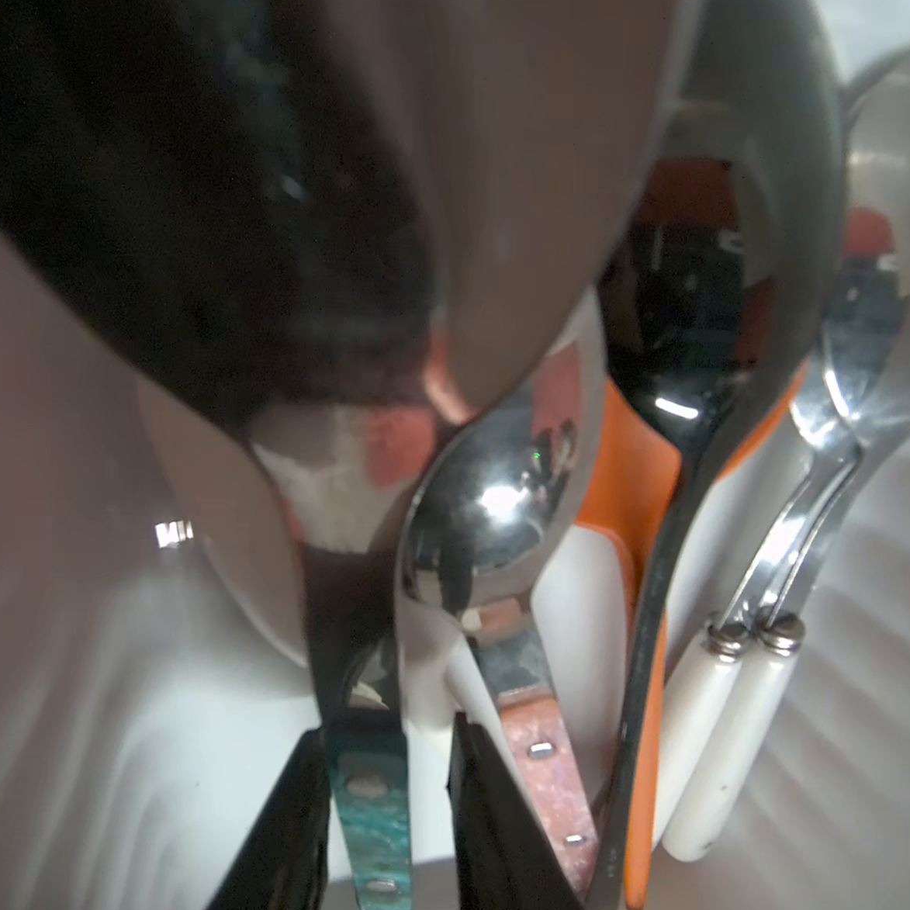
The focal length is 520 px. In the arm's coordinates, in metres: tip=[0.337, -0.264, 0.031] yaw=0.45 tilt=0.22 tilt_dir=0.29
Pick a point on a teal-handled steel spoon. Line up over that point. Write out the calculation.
Teal-handled steel spoon: at (369, 807)
Where the gripper would land: (395, 752)
Gap right in the image ≈ -0.006 m
Gap up in the image ≈ -0.003 m
Image right, in the arm's axes = (cos(yaw), sin(yaw)) = (cos(0.45), sin(0.45)) = (0.900, 0.435)
Image up, in the arm's axes = (-sin(yaw), cos(yaw)) = (-0.435, 0.900)
Move = gap right · image right + gap up · image up = -0.006 · (0.900, 0.435) + (-0.003) · (-0.435, 0.900) = (-0.004, -0.005) m
New position = tip + move = (0.337, -0.264) + (-0.004, -0.005) = (0.333, -0.269) m
Length of the move = √((-0.004)² + (-0.005)²) = 0.006 m
Lined up to begin with (within 0.02 m)? 0.006 < 0.02, so yes
